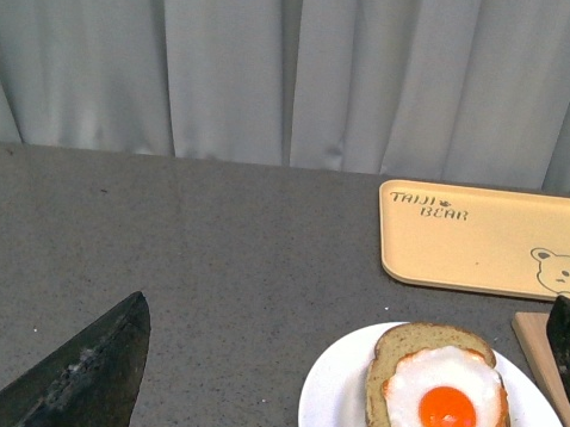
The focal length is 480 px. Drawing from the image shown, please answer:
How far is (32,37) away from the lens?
0.71 metres

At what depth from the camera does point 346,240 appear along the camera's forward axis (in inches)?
23.61

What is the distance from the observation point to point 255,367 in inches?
16.66

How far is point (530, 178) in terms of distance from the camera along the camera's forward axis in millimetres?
722

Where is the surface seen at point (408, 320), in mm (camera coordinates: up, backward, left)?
(-110, -483, -127)

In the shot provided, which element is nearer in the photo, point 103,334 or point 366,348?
point 103,334

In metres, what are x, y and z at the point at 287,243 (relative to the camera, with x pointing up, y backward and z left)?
(-0.038, -0.587, -0.004)

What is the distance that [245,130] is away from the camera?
0.73m

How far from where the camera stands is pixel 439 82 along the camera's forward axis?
65.1 centimetres

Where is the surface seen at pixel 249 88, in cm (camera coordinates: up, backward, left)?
(18.0, -69.5, 5.0)

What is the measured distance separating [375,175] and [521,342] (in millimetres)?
362

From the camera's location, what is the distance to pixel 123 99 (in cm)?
72.9

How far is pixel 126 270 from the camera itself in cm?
53.4

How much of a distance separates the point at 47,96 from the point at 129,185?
218mm

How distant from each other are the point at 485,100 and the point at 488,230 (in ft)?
0.61

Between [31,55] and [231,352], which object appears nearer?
[231,352]

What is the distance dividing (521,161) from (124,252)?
0.58 meters

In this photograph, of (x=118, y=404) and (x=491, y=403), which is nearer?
(x=118, y=404)

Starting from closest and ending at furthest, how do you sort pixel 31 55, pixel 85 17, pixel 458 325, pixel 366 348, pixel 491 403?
pixel 491 403 < pixel 366 348 < pixel 458 325 < pixel 85 17 < pixel 31 55

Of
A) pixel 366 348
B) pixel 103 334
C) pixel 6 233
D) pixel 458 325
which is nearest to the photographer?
pixel 103 334

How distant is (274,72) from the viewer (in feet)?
2.22

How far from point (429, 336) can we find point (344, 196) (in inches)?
13.51

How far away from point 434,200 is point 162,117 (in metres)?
0.43
